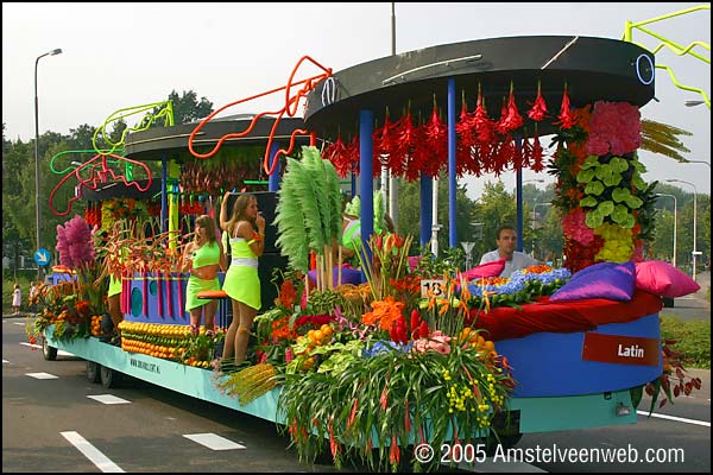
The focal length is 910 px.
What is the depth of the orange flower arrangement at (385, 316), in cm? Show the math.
Edge pixels: (394, 297), (373, 326)
True size ≈ 25.1 cm
Apparent size = √((394 - 373)² + (326 - 297)²) = 36 px
Distance from the camera = focal length × true size / apparent size = 910 × 25.1 / 36 = 634.5 cm
